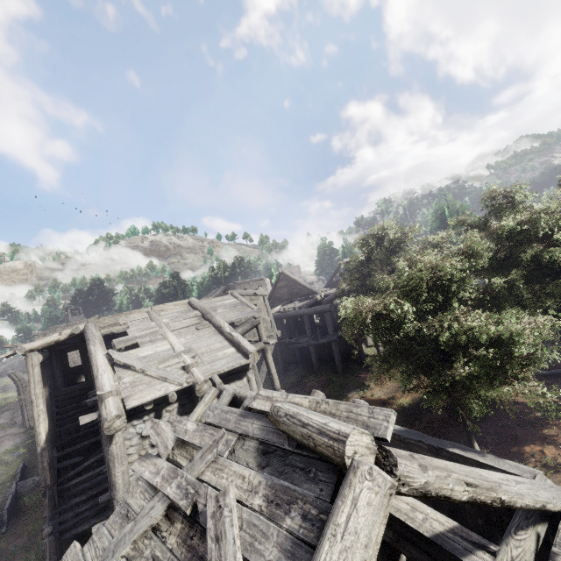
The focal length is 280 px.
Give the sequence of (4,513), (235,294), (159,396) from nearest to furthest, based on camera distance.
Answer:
1. (159,396)
2. (235,294)
3. (4,513)

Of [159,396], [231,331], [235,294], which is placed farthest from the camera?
[235,294]

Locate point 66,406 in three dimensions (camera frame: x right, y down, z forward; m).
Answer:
(-10.98, 6.45, 14.38)

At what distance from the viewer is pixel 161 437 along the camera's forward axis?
5.62 metres

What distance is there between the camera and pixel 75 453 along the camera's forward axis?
1856 cm

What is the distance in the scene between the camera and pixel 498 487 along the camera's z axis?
3799 millimetres

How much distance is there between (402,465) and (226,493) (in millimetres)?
2257

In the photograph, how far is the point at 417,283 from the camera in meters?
8.73

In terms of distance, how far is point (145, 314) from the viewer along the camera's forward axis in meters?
13.5

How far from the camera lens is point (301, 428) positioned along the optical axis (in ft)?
11.9

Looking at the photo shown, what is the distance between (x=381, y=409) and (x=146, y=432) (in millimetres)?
7915

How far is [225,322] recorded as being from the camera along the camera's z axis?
12656 mm

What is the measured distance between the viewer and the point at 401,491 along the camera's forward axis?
2848mm

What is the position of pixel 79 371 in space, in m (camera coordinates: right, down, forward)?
(-12.38, 5.58, 17.27)

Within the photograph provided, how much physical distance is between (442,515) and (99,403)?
8878 millimetres

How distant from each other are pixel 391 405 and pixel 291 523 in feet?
48.7

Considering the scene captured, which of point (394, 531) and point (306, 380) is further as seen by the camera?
point (306, 380)

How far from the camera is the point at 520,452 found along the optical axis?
9.47m

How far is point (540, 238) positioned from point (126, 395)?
13930mm

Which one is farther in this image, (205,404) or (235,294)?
(235,294)

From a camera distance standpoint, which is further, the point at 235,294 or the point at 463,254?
the point at 235,294

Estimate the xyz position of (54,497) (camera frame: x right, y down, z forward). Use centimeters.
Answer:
(-863, 830, 1073)

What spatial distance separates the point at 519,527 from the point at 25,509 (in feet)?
88.6
